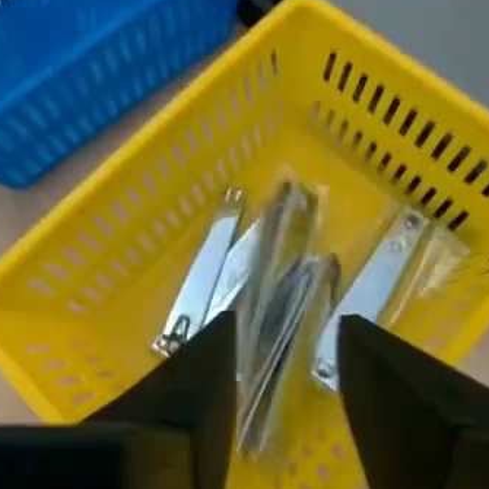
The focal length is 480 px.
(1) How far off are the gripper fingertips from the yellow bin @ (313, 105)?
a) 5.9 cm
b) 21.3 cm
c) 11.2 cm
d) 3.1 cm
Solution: c
